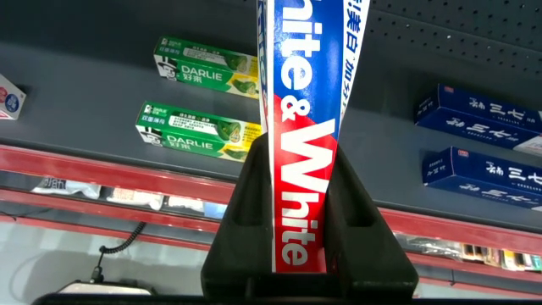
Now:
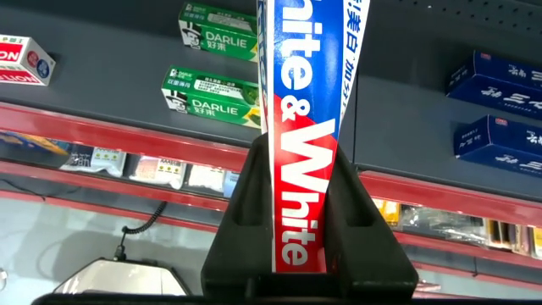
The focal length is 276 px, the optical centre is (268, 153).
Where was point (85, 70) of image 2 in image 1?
[57, 103]
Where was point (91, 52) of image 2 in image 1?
[64, 84]
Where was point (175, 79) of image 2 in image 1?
[150, 115]
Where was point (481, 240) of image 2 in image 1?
[455, 253]
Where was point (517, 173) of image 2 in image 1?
[480, 198]
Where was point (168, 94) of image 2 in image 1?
[143, 130]
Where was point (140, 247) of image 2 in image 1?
[119, 266]
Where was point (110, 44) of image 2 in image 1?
[84, 75]
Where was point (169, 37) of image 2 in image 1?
[146, 68]
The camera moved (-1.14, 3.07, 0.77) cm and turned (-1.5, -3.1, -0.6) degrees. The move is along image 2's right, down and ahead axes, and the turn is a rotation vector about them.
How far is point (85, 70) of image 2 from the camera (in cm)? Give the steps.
Match in image 1: (57, 103)
Lens distortion: small
Without the rotation = (57, 103) rotated by (1.5, 3.1, 0.6) degrees = (79, 96)
Disparity in y = 96 - 70 = 26 px
Pixels from centre = 96 - 153 = -57 px
Depth = (focal length * move down - pixels from centre * move ahead) / disparity = (276 * 3.07 - (-57) * 0.77) / 26 = (847.32 - (-43.89)) / 26 = 891.21 / 26 = 34.3 cm
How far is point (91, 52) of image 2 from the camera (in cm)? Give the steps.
Match in image 1: (64, 84)
Lens distortion: small
Without the rotation = (64, 84) rotated by (1.5, 3.1, 0.6) degrees = (86, 77)
Disparity in y = 77 - 52 = 25 px
Pixels from centre = 77 - 153 = -76 px
Depth = (focal length * move down - pixels from centre * move ahead) / disparity = (276 * 3.07 - (-76) * 0.77) / 25 = (847.32 - (-58.52)) / 25 = 905.84 / 25 = 36.2 cm
